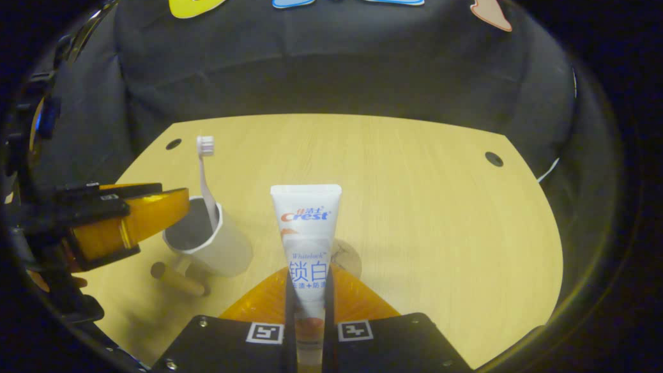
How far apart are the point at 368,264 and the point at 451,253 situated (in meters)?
0.116

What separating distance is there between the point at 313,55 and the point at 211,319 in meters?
0.548

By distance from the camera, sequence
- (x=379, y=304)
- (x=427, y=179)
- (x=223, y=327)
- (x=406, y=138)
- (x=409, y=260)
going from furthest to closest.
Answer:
1. (x=406, y=138)
2. (x=427, y=179)
3. (x=409, y=260)
4. (x=379, y=304)
5. (x=223, y=327)

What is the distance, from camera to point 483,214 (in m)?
0.261

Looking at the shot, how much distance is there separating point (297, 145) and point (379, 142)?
17.2 cm

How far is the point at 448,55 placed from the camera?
0.330 m

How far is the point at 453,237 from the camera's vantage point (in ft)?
0.784

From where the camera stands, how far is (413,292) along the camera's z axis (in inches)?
7.54

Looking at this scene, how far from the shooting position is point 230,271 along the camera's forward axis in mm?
191

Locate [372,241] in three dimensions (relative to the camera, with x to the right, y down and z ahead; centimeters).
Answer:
(5.3, 7.8, 24.4)

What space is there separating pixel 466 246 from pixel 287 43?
591 millimetres

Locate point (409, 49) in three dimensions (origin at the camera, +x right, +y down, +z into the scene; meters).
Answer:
(0.192, -0.354, 0.347)

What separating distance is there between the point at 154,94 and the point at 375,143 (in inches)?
31.83

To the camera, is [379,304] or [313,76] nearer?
[379,304]

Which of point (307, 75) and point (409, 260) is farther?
point (307, 75)

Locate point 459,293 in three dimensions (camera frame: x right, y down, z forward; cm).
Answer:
(16.1, 14.5, 18.0)

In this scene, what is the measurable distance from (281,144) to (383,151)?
8.40 inches

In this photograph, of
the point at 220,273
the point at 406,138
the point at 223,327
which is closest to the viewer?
the point at 223,327

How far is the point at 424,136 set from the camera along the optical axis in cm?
43.2

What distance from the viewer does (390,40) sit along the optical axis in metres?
0.340

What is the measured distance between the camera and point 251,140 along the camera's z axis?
44.8 centimetres

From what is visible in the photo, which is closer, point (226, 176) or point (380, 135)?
point (226, 176)

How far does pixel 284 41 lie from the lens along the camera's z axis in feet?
1.241
